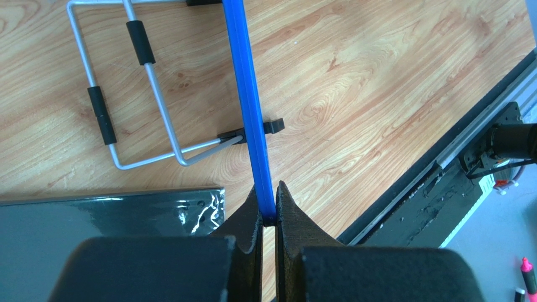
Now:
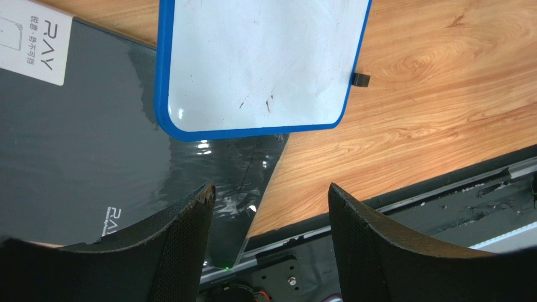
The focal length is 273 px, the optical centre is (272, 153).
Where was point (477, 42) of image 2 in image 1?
[357, 74]
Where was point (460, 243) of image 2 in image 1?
[430, 243]
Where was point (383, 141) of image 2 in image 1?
[318, 186]
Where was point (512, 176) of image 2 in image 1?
[442, 166]
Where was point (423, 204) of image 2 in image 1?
[381, 225]
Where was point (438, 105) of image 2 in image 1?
[351, 135]
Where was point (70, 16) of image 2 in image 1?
out of view
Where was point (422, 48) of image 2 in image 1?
[314, 95]
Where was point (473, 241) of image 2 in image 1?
[442, 237]
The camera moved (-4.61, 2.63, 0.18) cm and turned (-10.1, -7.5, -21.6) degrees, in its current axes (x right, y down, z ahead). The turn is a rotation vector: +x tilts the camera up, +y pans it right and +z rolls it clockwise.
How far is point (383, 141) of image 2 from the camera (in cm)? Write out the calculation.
Same point in image 1: (318, 186)
Lens distortion: small
Corrected for the turn = (318, 186) rotated by (10.1, 7.5, 21.6) degrees = (347, 161)
Shift in x = 347 - 383 = -36 px
Pixels from centre = 347 - 272 = 75 px
Depth = (focal length * move right - pixels from centre * move ahead) / shift = (273 * (-4.61) - 75 * 0.18) / (-36) = (-1258.53 - 13.5) / (-36) = -1272.03 / (-36) = 35.3 cm
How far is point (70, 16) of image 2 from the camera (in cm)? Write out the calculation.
Same point in image 1: out of view, so can't triangulate
Estimated depth ≈ 21.8 cm
